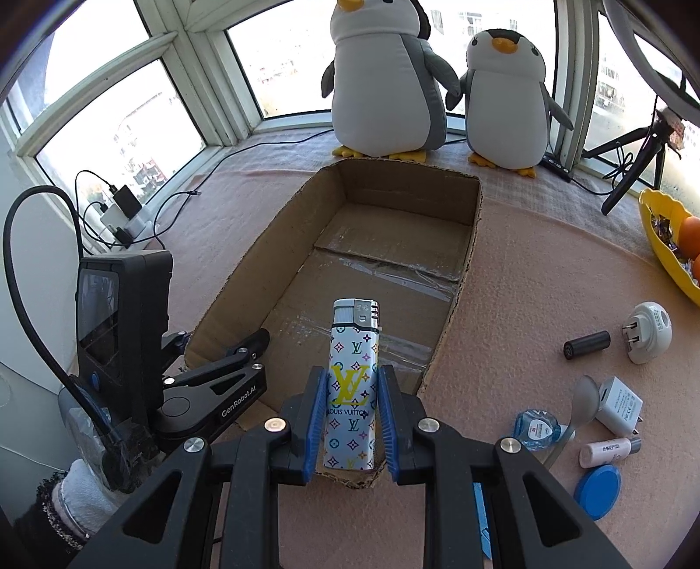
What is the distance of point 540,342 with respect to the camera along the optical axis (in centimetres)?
19.0

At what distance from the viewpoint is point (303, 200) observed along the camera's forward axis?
0.848ft

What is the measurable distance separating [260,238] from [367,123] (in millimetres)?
243

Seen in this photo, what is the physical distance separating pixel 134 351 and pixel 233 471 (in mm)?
78

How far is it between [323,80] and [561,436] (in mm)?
540

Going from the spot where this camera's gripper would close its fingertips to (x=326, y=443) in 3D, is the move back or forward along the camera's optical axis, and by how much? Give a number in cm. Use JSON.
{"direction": "back", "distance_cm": 2.4}

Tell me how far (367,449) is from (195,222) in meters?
0.446

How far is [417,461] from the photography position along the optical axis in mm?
66

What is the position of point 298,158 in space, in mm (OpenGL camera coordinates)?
(-95, 261, -425)

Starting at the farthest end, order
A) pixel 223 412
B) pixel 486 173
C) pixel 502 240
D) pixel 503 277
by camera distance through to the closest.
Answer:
pixel 486 173
pixel 502 240
pixel 503 277
pixel 223 412

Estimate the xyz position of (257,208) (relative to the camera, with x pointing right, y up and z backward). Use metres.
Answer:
(-0.138, 0.141, -0.362)

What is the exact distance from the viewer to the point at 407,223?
0.278 meters

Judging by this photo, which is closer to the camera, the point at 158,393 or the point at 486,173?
the point at 158,393

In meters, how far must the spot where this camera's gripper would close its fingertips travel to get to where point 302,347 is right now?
0.110

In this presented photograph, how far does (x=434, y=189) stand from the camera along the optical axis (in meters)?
0.247

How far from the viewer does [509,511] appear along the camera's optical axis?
0.042 m

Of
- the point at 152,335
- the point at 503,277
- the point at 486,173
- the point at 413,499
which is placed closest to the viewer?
the point at 152,335

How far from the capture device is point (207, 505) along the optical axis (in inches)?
1.98

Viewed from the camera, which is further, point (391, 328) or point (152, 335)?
point (391, 328)

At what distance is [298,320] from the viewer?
0.245 m

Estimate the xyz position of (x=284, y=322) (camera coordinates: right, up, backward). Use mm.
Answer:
(-63, -17, -247)

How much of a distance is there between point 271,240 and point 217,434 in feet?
0.574

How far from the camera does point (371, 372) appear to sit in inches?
4.54

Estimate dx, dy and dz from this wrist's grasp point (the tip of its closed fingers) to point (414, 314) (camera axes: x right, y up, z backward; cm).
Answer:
(5.2, 2.8, -9.5)

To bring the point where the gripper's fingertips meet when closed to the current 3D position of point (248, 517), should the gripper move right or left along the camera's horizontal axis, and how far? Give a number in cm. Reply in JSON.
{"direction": "left", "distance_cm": 2.4}

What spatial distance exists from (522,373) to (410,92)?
35.2 cm

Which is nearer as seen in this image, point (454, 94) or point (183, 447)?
point (183, 447)
